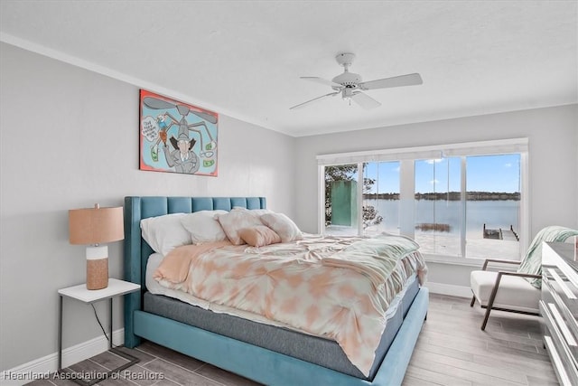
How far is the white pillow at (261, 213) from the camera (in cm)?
383.1
